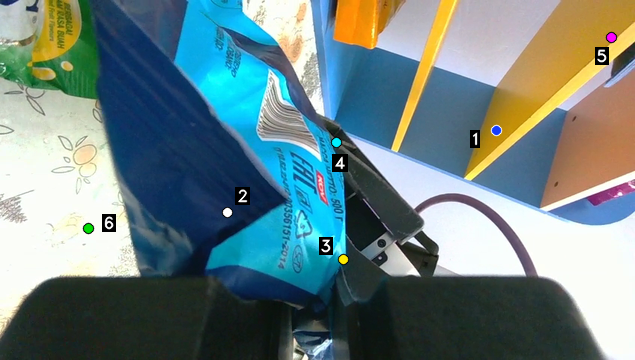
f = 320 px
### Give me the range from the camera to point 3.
94 millimetres

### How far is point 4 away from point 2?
138 millimetres

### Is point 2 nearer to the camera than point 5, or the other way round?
point 2

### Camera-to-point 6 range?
191 millimetres

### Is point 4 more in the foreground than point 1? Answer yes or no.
yes

